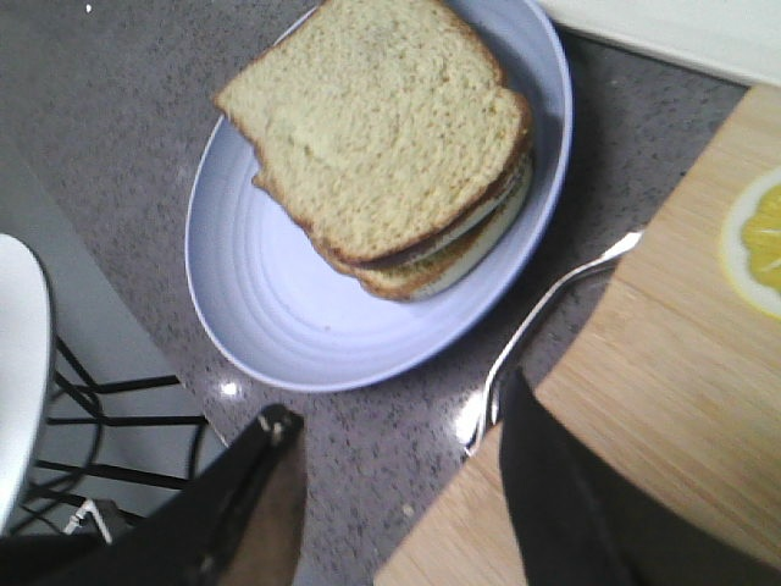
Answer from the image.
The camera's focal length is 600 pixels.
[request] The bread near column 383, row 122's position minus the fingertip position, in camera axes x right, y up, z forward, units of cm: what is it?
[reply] -0.4, 9.7, 13.5
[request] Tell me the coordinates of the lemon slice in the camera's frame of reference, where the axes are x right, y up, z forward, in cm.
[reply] 11.9, 1.8, 19.8
